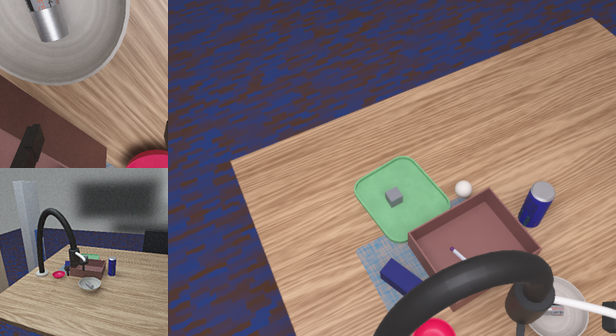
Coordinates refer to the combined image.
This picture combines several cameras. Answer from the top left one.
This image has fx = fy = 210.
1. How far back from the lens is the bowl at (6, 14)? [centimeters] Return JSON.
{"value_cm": 20.3}
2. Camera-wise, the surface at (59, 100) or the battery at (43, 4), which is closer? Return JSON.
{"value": "battery at (43, 4)"}
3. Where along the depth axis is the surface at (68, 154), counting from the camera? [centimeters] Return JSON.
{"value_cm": 23.5}
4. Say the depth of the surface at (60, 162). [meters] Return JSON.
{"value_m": 0.220}
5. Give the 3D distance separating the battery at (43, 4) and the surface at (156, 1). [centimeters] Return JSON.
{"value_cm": 9.6}
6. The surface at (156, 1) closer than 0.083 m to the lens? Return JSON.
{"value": false}
